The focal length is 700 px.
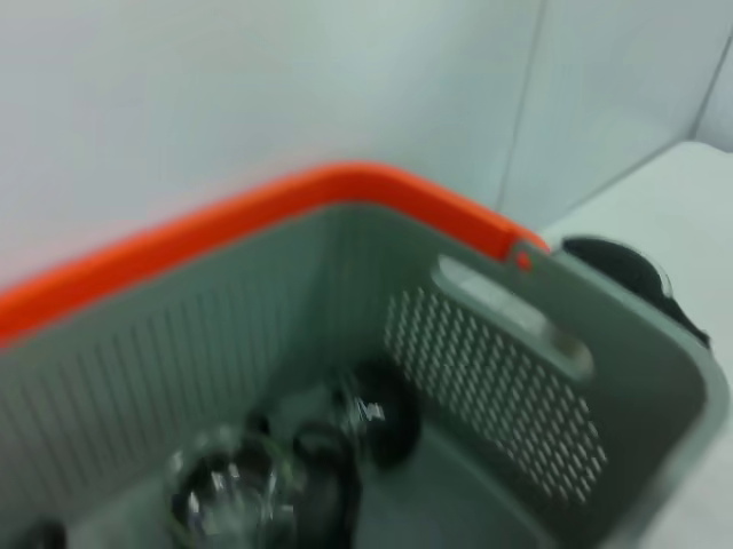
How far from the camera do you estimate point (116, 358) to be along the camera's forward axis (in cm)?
38.0

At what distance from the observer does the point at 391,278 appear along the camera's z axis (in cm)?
45.2

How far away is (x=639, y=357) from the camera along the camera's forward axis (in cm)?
33.8

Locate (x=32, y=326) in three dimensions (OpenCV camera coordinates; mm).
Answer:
(-155, 23, 334)

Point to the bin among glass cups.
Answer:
(230, 491)

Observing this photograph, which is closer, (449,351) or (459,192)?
(449,351)

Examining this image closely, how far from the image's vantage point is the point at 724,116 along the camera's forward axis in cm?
83.0

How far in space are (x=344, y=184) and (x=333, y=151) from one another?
2.4 centimetres

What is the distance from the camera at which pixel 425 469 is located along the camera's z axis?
1.551 feet

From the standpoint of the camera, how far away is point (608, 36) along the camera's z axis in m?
0.598

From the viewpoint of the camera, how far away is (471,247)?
397mm

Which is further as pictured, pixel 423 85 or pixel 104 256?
pixel 423 85

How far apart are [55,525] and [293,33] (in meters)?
0.318

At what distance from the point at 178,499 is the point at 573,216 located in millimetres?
489

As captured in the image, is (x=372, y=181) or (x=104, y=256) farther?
(x=372, y=181)

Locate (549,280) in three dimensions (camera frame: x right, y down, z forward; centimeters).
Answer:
(9.9, 0.1, 36.5)

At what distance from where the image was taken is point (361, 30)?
15.61 inches

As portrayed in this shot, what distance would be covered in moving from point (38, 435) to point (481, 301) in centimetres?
25.9
